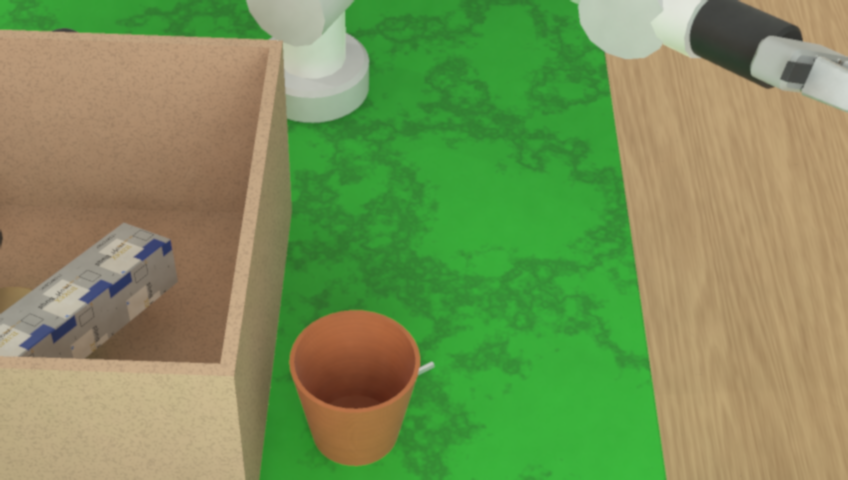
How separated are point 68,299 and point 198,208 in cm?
19.0

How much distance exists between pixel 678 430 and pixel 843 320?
0.345 m

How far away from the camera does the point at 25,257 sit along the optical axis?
102.7 cm

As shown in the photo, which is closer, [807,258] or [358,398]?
[358,398]

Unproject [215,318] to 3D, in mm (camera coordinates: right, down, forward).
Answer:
(-153, 58, 992)

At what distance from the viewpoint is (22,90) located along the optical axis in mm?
980

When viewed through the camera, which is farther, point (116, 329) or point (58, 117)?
point (58, 117)

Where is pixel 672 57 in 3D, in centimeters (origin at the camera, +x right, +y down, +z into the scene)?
(45.0, -33.0, 243.9)

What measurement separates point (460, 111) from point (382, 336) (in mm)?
318

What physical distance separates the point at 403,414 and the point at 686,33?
37.0 centimetres

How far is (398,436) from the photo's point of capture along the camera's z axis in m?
0.928

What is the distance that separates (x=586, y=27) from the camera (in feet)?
3.532

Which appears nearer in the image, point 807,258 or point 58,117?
point 58,117

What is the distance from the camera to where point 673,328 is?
199.4 cm

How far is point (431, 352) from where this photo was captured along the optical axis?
98.0 centimetres

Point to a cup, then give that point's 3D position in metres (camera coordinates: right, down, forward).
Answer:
(355, 378), at (-0.048, 0.096, 0.937)

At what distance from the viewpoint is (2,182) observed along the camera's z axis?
3.438 ft

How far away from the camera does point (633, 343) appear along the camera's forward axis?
3.257 ft
